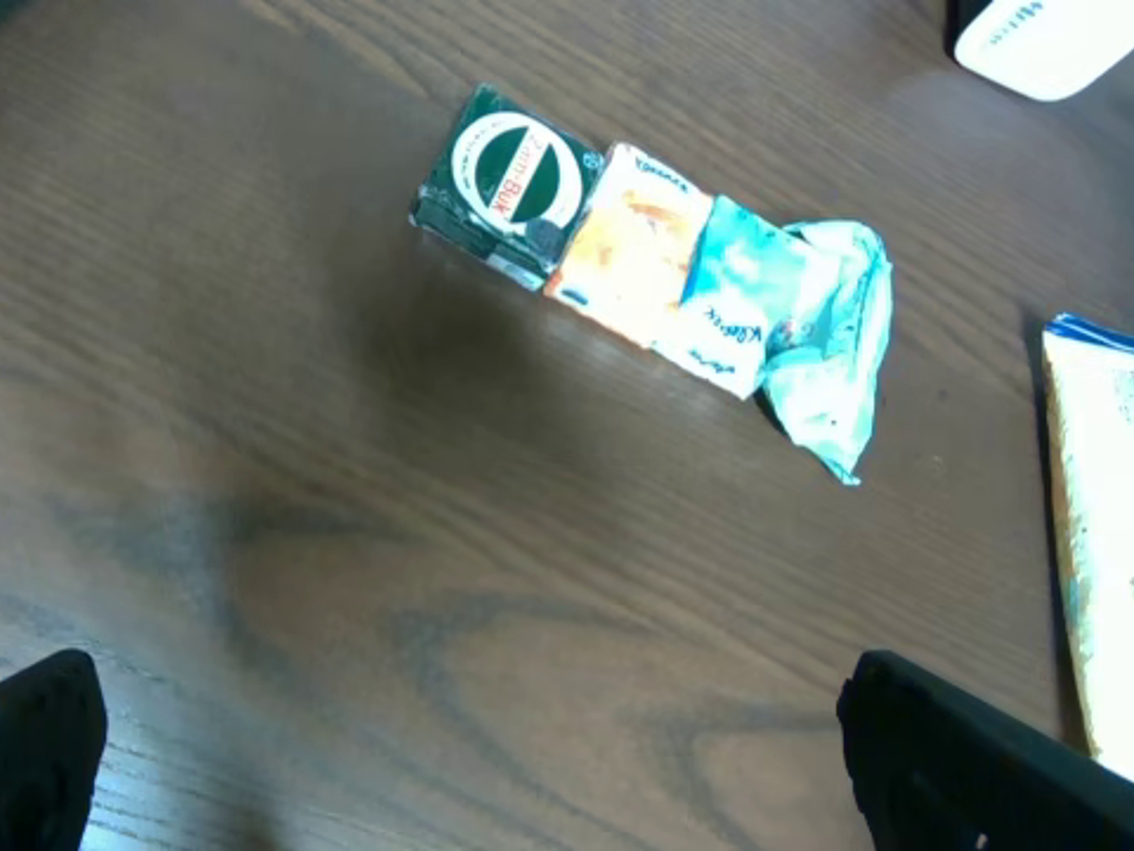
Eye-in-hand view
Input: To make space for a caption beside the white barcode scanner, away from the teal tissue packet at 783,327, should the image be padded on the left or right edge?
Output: right
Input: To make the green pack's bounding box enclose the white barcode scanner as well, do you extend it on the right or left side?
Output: right
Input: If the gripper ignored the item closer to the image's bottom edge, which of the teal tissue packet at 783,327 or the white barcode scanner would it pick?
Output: the white barcode scanner
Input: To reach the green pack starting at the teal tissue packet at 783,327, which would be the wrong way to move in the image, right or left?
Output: right
